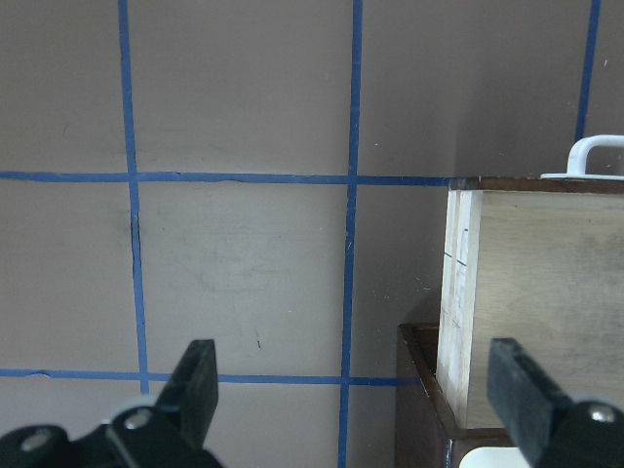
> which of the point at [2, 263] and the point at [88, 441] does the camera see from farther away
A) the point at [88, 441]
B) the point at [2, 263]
B
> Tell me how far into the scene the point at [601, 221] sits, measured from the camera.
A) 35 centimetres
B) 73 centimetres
A
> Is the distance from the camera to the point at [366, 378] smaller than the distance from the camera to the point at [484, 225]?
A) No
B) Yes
A
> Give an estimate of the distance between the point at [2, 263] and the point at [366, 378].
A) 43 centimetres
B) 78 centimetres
A
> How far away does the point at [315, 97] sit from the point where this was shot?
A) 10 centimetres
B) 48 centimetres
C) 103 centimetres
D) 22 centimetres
B
